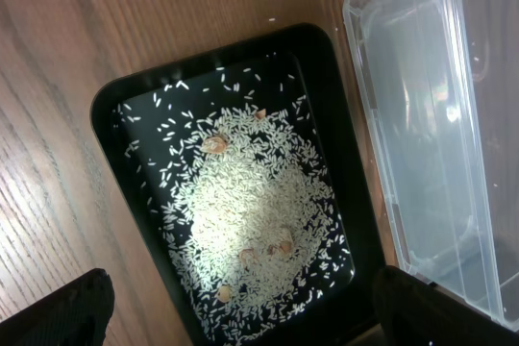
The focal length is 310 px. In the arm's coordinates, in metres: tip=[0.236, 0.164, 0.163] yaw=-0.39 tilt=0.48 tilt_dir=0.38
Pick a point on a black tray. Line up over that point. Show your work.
Black tray: at (337, 316)
Where the gripper would land: (166, 187)
Gap right in the picture ≈ 0.170 m
Gap up in the picture ≈ -0.143 m
Picture right, in the arm's axes = (cos(yaw), sin(yaw)) = (cos(-0.39), sin(-0.39)) = (0.925, -0.380)
Picture up, in the arm's axes = (-sin(yaw), cos(yaw)) = (0.380, 0.925)
Move = gap right × picture right + gap up × picture up = 0.170 × (0.925, -0.380) + (-0.143) × (0.380, 0.925) = (0.103, -0.197) m
Target = tip + move = (0.236, 0.164) + (0.103, -0.197) = (0.339, -0.033) m
Length of the move = √(0.103² + (-0.197)²) = 0.222 m
Lined up before moving (within 0.02 m)? 0.222 ≥ 0.02, so no
